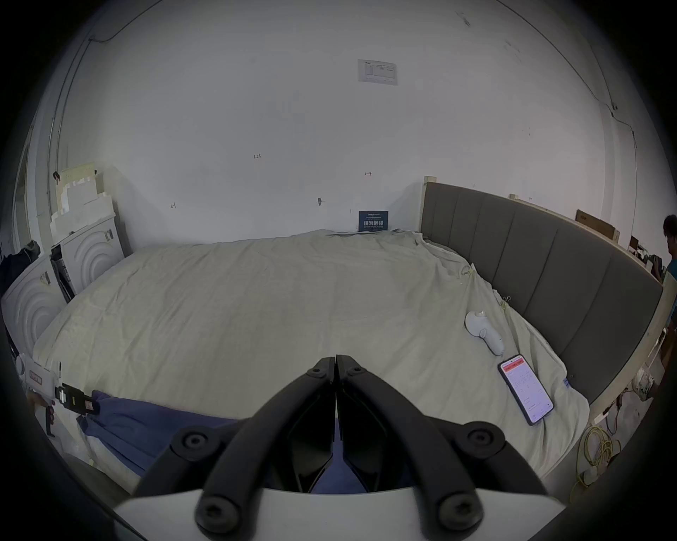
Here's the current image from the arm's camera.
Input: How far apart are the surface at (236, 183) and the surface at (467, 420) in real space, point to point (centimeters)? Round it.
Output: Roughly 133 cm in a straight line.
Input: How far apart are the surface at (193, 372) and the surface at (235, 223) in real space, point to point (centimeters)? Round it.
Output: Roughly 97 cm in a straight line.
Input: How far apart are the surface at (292, 332) and the surface at (383, 235) in real space, point to point (centimeters)? Round it.
Output: Roughly 77 cm in a straight line.
